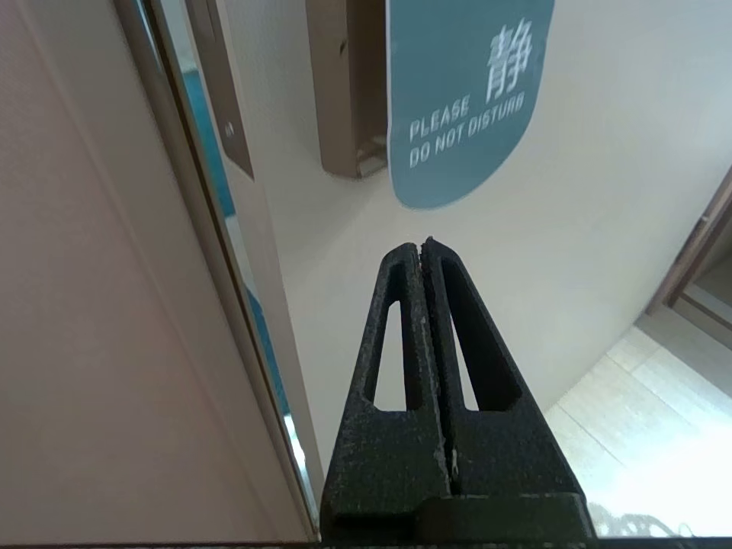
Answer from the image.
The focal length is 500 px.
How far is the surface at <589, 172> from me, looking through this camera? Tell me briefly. Around 0.479 meters.
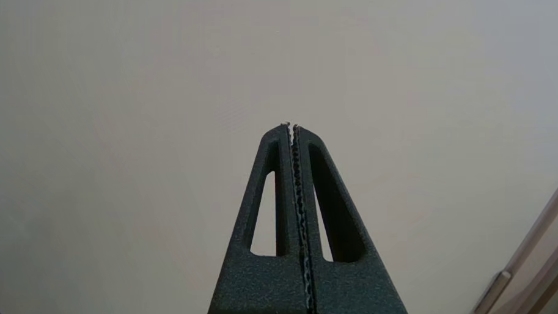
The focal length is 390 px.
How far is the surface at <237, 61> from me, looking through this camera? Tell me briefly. Around 0.444 meters.
